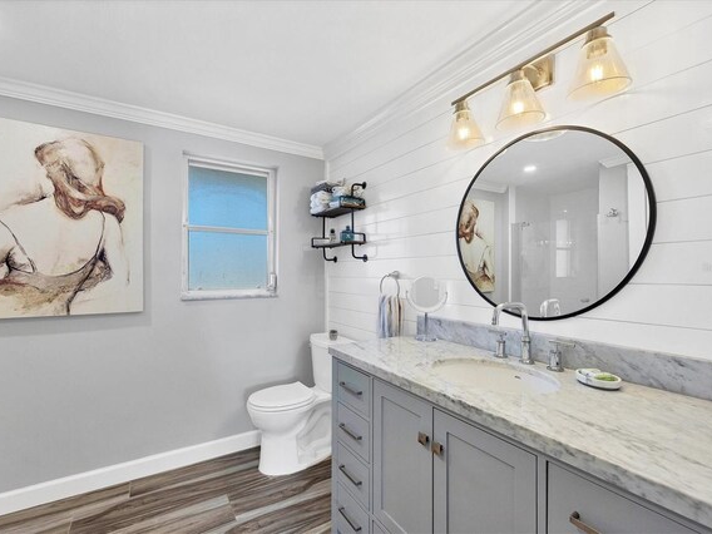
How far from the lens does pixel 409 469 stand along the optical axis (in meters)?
1.21

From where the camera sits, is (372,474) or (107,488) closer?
(372,474)

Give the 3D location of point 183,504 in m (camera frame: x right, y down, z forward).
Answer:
(-1.01, 1.38, 1.93)

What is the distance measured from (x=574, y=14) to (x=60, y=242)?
278 centimetres

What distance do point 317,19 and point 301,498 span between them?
2508mm

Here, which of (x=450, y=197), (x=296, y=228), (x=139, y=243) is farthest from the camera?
(x=296, y=228)

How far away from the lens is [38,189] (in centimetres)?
189

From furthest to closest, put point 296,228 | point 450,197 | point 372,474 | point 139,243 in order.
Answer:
point 296,228 → point 139,243 → point 450,197 → point 372,474

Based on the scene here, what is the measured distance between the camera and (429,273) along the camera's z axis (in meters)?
1.94

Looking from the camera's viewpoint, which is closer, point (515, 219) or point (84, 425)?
point (515, 219)

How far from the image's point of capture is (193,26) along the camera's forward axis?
147 cm

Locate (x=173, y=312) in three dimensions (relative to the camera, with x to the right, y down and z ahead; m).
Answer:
(-1.28, 0.32, 2.32)

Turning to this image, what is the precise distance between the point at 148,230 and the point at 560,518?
2.51m

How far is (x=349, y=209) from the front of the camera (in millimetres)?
2535

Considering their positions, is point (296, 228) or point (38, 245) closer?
point (38, 245)

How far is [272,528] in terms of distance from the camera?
1757mm

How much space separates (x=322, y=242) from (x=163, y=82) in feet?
4.76

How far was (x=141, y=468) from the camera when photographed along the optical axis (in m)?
2.17

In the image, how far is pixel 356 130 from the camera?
2503 mm

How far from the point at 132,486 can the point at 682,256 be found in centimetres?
298

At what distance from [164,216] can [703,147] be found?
2.67 m

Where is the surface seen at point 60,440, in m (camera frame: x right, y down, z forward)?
(-1.78, 1.04, 1.97)

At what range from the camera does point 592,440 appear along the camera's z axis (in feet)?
2.50
